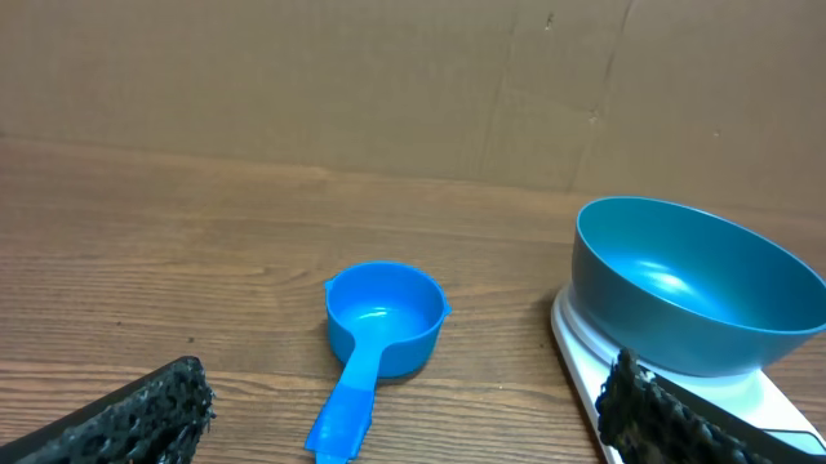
1. If you were aiming the camera, would you swing it left or right to put the blue bowl at (692,290) dead centre?
right
2. In a per-half count of items, which half's total, left or right, does the blue bowl at (692,290) not add to?
left
3. To fix the centring error on the white scale at (746,395), should the camera be rotated right or left?
right
4. Which edge of the photo, right or left, is the white scale at (746,395) nearer to?
right
